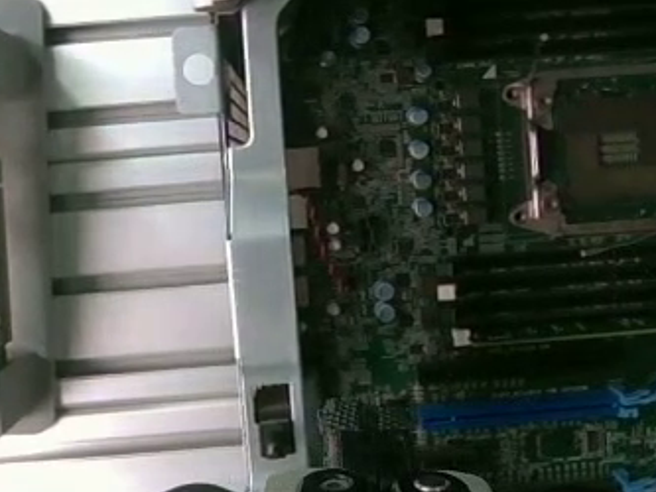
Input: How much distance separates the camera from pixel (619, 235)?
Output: I'd estimate 35.4 centimetres.
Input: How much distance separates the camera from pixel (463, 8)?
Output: I'd estimate 33.6 centimetres.
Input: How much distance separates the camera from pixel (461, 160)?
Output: I'd estimate 34.9 centimetres.
